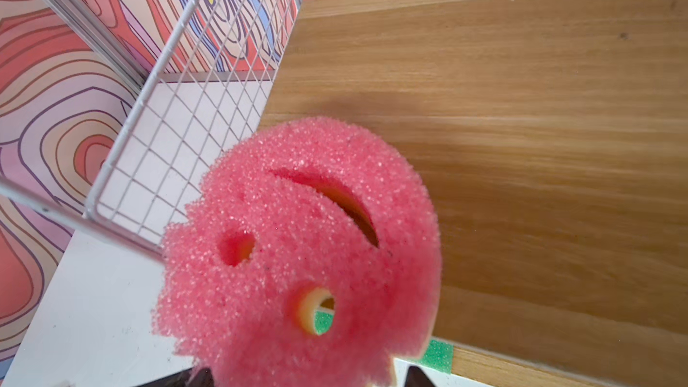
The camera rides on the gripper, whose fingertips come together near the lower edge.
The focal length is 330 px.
The gripper-frame move from the fingertips to the pink sponge at (313, 220) is 0.2 cm to the right, 3.0 cm up and 3.7 cm forward.
